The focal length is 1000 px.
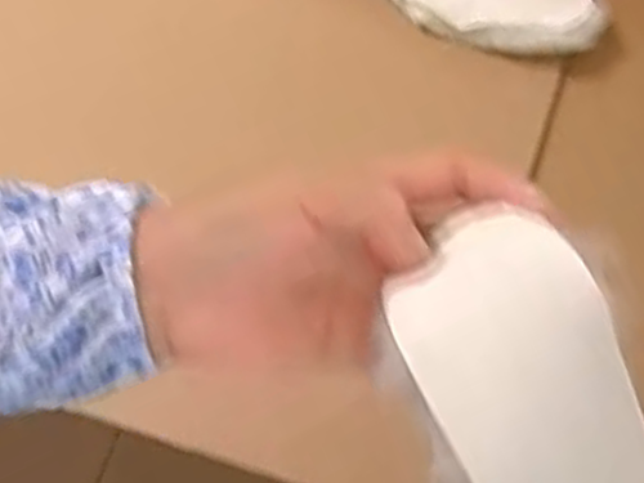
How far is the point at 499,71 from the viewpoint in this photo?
2.247ft

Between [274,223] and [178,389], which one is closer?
[274,223]

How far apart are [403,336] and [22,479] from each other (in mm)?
1097

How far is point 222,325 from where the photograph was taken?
335 mm

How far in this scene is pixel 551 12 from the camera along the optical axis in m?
0.664

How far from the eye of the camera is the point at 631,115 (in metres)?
0.646

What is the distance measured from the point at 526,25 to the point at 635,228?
16.1 cm

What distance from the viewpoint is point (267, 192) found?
1.045ft

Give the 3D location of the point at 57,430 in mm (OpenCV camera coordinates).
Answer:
(-337, 241, 1339)

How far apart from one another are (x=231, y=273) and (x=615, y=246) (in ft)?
1.141

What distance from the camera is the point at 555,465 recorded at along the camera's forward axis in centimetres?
34.1

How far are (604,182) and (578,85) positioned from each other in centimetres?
8.1

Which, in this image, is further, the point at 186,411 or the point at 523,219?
the point at 186,411

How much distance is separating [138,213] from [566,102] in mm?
402

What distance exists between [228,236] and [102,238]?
0.138ft

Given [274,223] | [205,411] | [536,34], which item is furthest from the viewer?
[536,34]

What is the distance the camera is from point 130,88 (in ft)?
2.760

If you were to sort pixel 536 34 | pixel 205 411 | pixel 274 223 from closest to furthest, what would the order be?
pixel 274 223, pixel 205 411, pixel 536 34

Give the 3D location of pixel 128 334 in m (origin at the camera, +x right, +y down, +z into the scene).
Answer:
(-0.062, 0.030, 0.334)

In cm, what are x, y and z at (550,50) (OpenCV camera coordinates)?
(15.5, -13.0, 66.5)

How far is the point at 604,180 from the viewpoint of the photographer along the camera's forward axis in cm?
62.5

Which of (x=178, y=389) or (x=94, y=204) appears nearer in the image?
(x=94, y=204)

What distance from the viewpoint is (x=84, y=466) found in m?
1.322
